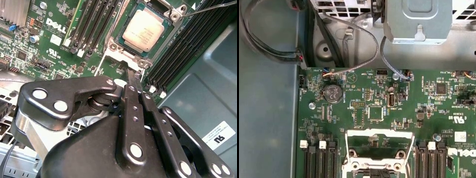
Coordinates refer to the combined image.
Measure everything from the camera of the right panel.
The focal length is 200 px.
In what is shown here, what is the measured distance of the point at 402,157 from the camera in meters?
0.21

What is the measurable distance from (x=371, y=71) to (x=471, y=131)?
0.434 feet

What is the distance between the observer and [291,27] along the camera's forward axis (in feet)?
0.69

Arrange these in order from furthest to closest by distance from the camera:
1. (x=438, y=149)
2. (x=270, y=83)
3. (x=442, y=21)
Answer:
(x=438, y=149), (x=270, y=83), (x=442, y=21)

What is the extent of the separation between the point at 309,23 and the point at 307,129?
0.13 meters

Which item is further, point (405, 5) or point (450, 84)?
point (450, 84)

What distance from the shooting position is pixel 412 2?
0.472 ft

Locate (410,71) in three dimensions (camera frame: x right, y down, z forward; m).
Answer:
(0.060, -0.020, 0.222)

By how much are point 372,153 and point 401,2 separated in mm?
156

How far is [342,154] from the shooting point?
0.22 metres

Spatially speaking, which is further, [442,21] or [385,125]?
[385,125]

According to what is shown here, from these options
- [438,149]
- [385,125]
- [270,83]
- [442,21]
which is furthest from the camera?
[385,125]

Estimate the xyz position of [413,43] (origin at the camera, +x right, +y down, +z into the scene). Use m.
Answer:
(0.044, -0.036, 0.151)

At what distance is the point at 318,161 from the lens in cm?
22.0

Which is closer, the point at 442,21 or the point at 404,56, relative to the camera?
the point at 442,21

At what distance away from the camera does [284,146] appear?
0.661 ft

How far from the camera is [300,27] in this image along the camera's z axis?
0.754ft

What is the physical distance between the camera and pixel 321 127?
22.5 cm

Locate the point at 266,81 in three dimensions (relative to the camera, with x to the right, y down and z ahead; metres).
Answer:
(-0.075, -0.006, 0.166)

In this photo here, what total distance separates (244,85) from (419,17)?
0.13m

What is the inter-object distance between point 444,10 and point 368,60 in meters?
0.09

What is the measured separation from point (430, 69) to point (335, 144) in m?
0.13

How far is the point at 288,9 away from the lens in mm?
202
